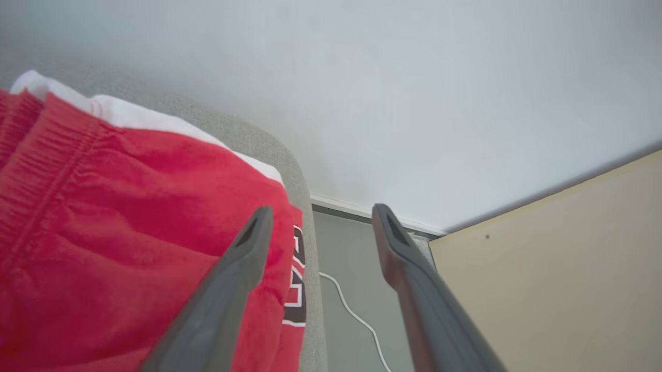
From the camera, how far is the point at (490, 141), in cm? 48.6
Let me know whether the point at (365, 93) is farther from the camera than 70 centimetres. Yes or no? no
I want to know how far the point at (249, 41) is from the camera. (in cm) 30.7
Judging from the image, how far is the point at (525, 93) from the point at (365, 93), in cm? 26.5
